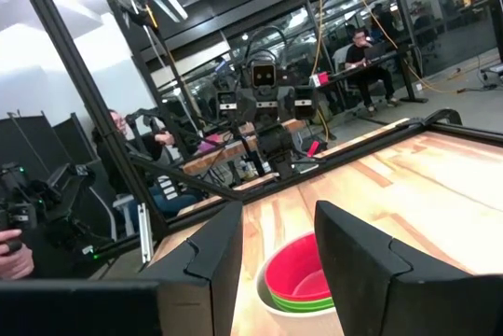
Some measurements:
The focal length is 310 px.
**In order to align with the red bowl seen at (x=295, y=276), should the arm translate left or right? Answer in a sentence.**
To line up with the red bowl seen at (x=295, y=276), the gripper must shift right.

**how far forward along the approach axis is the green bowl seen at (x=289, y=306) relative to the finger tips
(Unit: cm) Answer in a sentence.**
For the fingertips to be even with the green bowl seen at (x=289, y=306), the arm must advance 11.0 centimetres.

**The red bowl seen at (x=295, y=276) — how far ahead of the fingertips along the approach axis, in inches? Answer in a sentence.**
Only counting the approach direction, the red bowl seen at (x=295, y=276) is forward of the fingertip plane by 7.0 inches.

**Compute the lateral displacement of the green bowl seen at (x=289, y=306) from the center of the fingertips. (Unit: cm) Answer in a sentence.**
The arm's lateral step to align the jaws with the green bowl seen at (x=289, y=306) is 1.9 centimetres right.

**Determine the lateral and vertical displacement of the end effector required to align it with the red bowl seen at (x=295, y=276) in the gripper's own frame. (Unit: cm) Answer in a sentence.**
To center the red bowl seen at (x=295, y=276) on the tool axis, the gripper moves 3.3 centimetres right and 17.7 centimetres down.

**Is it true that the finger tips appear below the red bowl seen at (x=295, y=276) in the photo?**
No.

